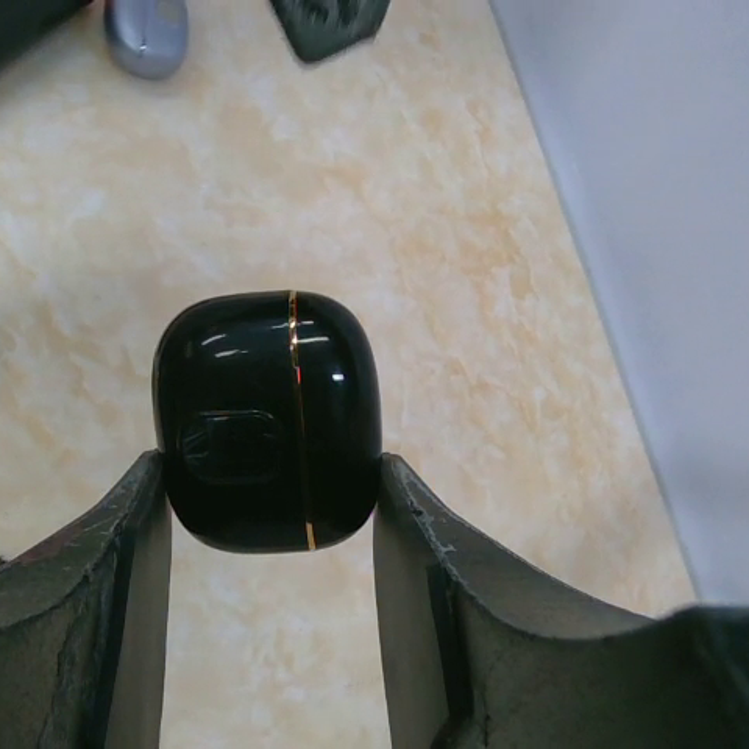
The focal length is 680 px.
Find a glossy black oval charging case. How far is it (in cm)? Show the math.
Pixel: (267, 390)
Endpoints: (259, 294), (276, 551)
Size in the image = √((276 − 259)² + (551 − 294)²) = 258 px
Actual size ≈ 5.0 cm
Distance = focal length × actual size ÷ size in the image = 680 × 5.0 ÷ 258 = 13.2 cm
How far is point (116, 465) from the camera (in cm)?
34.0
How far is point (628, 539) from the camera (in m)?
0.522
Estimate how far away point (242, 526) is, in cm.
13.1
